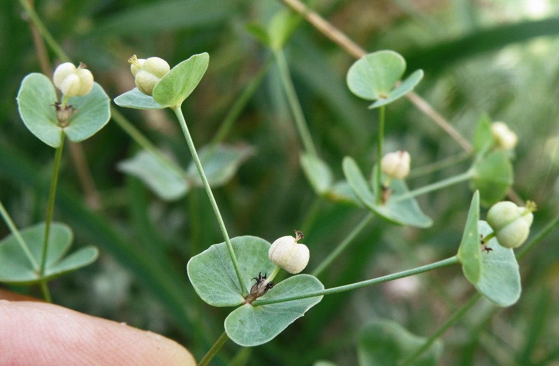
What length does the green stem at (363, 282) have? Reply in plain English.
Answer:
That's around 19 mm.
What length does the oval leaf at (272, 314) have? Reply in plain English.
Answer:
That's around 10 mm.
Estimate depth: the oval leaf at (272, 314). Reply in plain English.
Answer:
Estimated at 79 mm.
For this image, determine the depth of the clustered seed capsule at (511, 222). Reply in plain English.
Answer:
77 mm or so.
The green stem at (363, 282) — depth? Reply in plain English.
Answer:
Roughly 74 mm from the viewpoint.
